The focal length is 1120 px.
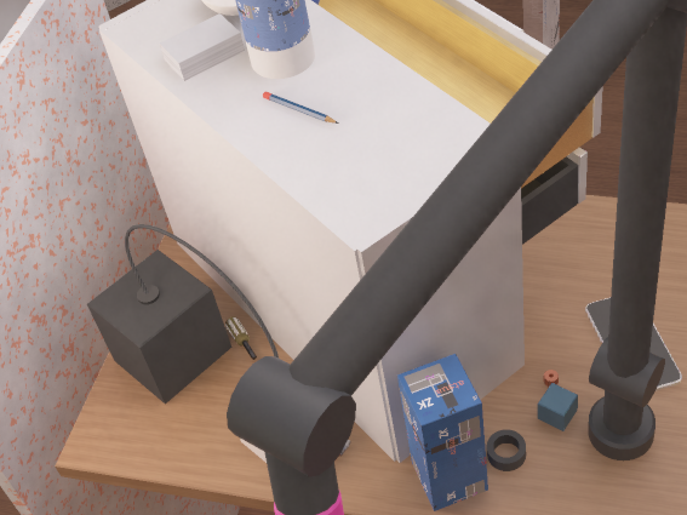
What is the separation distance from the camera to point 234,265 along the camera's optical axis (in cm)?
150.6

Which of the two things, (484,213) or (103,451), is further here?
(103,451)

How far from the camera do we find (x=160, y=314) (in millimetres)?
1443

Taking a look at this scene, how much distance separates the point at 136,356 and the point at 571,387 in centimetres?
56.2

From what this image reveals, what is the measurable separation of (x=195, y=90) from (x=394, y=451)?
1.639 feet

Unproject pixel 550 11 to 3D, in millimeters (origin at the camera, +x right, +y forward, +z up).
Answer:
(515, 2769, 612)

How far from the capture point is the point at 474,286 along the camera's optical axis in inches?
50.32

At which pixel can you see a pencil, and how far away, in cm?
[298, 107], 124.7 cm

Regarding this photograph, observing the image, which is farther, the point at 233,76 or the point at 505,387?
the point at 505,387

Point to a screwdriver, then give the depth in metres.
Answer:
(239, 335), 1.547 metres

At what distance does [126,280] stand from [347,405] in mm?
775

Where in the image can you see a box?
[445,430]

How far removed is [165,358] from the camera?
146.1 cm

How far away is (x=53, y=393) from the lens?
161.1 cm

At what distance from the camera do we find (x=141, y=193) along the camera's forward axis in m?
1.809

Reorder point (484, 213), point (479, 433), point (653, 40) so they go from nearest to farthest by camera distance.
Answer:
point (484, 213) → point (653, 40) → point (479, 433)

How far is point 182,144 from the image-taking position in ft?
4.550

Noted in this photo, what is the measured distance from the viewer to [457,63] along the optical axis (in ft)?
4.652

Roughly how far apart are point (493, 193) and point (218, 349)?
804mm

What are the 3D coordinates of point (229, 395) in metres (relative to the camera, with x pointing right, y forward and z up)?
(-0.152, 1.506, -0.184)
